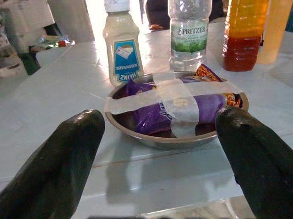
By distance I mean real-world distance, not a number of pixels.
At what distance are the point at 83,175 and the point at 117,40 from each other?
240mm

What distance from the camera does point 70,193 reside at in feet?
0.216

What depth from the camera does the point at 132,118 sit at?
0.200 metres

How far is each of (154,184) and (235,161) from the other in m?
0.094

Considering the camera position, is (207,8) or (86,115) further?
(207,8)

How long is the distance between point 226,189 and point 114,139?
0.119 metres

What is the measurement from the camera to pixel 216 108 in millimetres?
190

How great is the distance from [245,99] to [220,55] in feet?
0.907

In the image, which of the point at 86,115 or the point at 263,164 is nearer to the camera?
the point at 263,164

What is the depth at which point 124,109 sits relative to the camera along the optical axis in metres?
0.201

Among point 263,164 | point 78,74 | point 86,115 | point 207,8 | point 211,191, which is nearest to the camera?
point 263,164

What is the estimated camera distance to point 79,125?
7.6cm

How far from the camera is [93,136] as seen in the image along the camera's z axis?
0.086m

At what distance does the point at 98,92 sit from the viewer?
337 millimetres

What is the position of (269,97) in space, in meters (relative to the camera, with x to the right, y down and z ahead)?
(0.163, -0.015, 0.249)

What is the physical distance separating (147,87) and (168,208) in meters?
0.136

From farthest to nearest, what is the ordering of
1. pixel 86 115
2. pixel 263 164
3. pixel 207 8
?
1. pixel 207 8
2. pixel 86 115
3. pixel 263 164

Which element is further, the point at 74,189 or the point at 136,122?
the point at 136,122

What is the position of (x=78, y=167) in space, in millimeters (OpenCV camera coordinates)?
(-27, 22, 71)

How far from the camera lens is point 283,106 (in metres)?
0.230

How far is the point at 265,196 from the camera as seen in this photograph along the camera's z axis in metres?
0.064

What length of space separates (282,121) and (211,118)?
0.275 feet

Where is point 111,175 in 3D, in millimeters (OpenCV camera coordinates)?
(-34, 62, 171)
